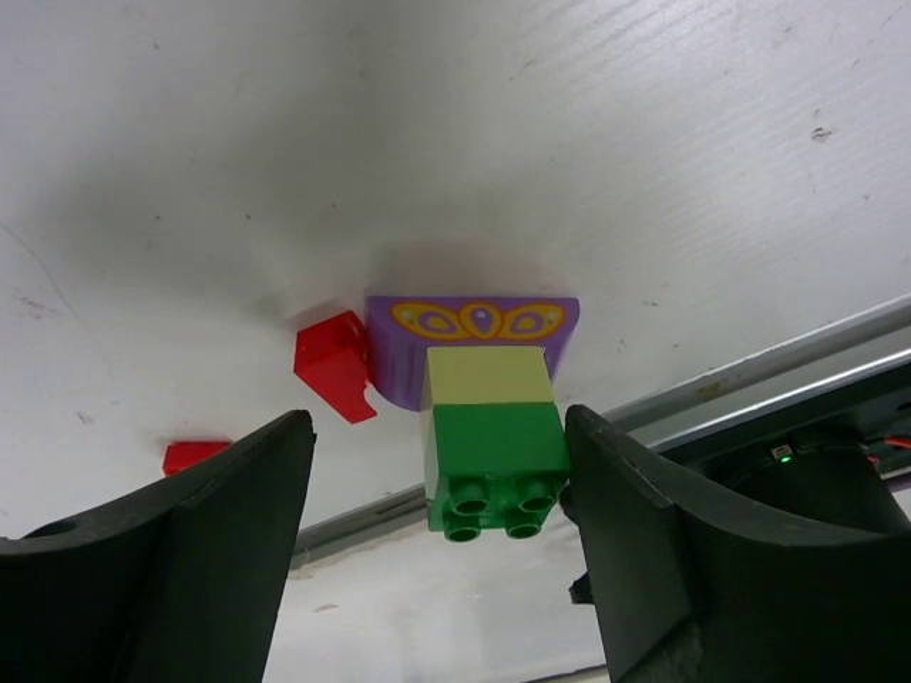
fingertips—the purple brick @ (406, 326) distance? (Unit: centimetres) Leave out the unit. 2.6
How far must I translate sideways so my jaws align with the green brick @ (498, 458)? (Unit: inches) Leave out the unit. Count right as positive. 0.6
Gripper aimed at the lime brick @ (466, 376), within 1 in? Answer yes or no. yes
